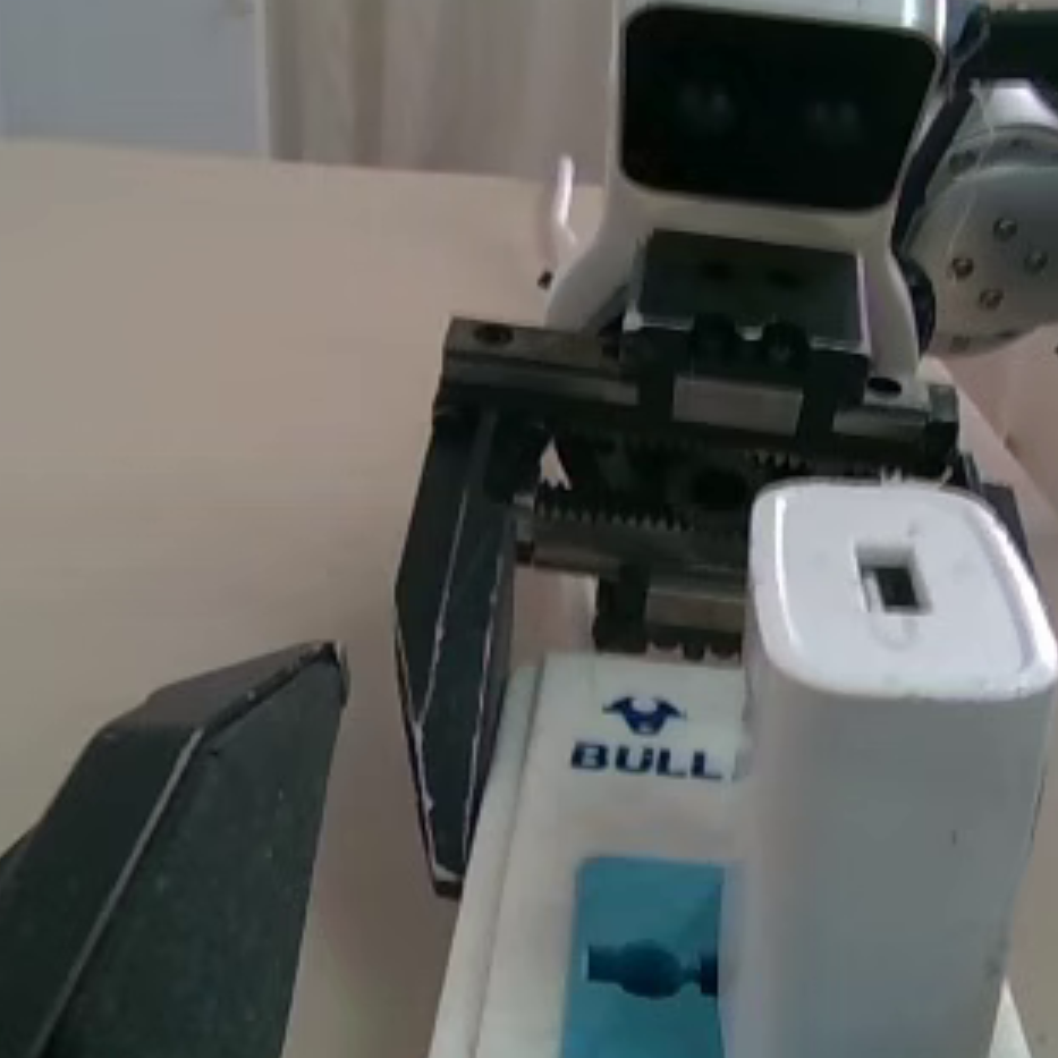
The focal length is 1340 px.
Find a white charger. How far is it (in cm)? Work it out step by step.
Position in the image: (896, 790)
Edge pixels: (740, 799), (1032, 823)
Apparent span = sqrt((1032 - 740)^2 + (823 - 799)^2) = 293 px
True span: about 2.4 cm
Distance from the camera = focal length * true span / apparent span = 1340 * 2.4 / 293 = 11.0 cm
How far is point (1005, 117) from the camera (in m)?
0.284
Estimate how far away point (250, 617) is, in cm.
27.5
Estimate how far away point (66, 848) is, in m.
0.069
